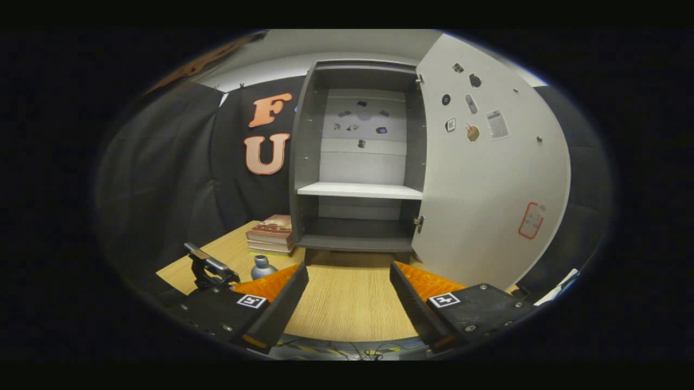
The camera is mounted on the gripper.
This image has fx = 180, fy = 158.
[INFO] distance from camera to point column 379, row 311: 0.32 m
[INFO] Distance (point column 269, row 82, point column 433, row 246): 1.45 m
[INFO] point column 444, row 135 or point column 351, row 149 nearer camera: point column 444, row 135
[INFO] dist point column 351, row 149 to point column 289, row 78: 0.83 m
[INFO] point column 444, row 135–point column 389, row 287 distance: 0.45 m
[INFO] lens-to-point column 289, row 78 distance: 0.88 m
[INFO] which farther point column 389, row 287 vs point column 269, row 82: point column 269, row 82
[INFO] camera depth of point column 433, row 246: 0.38 m
